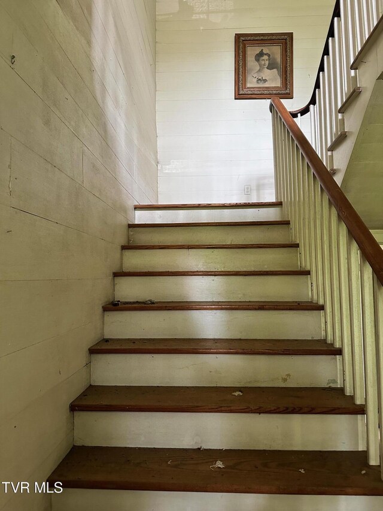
Input: Tell me if the white spindle at pixel 344,310 is wider than 0.02 meters.
Options: Yes | No
Output: Yes
Input: How broad is the framed portrait at pixel 263,66?
Options: 0.67 meters | 1.09 meters
Output: 0.67 meters
Input: Please report the distance between the lens and the white stair riser at pixel 220,431.
Options: 0.84 meters | 0.48 meters | 2.55 meters | 1.46 meters
Output: 1.46 meters
Input: What depth would a depth sensor at the camera report for the wooden stair tread at pixel 216,399?
Options: 0.16 meters | 0.33 meters | 0.71 meters | 1.50 meters
Output: 1.50 meters
Input: Determine the length of the wooden stair tread at pixel 216,399.
Options: 1.15 meters | 0.66 meters | 2.00 meters | 3.48 meters
Output: 1.15 meters
